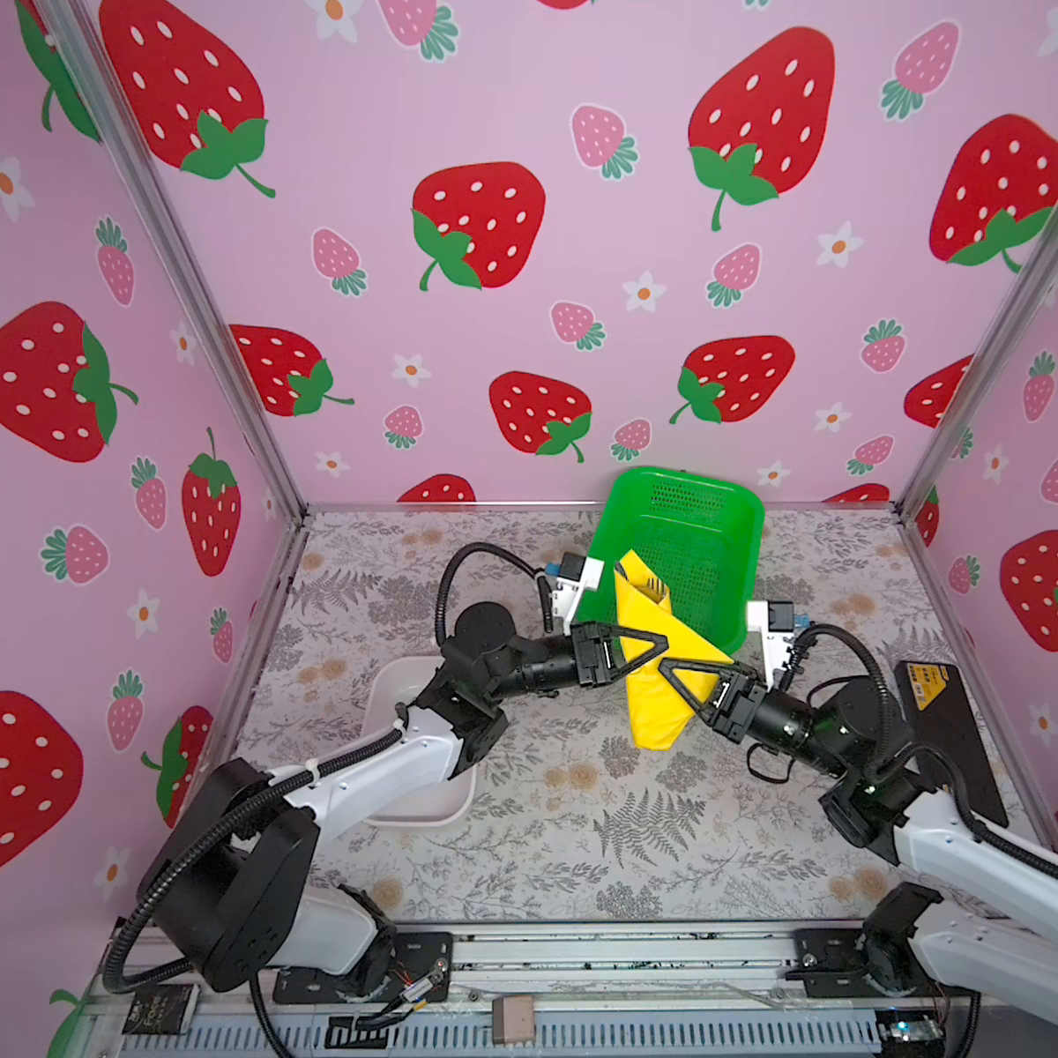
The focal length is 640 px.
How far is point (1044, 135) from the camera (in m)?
0.811
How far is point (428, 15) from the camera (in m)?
0.718
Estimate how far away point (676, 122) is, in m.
0.801
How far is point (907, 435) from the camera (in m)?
1.161
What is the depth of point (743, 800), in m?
0.884
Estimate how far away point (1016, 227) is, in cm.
89.4
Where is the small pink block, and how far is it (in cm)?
(511, 1017), 70.2 cm
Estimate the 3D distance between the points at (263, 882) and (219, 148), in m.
0.863
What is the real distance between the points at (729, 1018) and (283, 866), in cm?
56.5
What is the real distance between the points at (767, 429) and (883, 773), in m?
0.710
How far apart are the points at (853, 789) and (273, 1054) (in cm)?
67.4
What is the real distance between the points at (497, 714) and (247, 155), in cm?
76.6
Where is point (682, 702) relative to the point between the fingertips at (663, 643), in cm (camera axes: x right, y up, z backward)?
1.6, -5.8, 3.1
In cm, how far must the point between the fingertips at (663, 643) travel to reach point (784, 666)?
12.6
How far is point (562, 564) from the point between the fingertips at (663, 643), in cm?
13.8
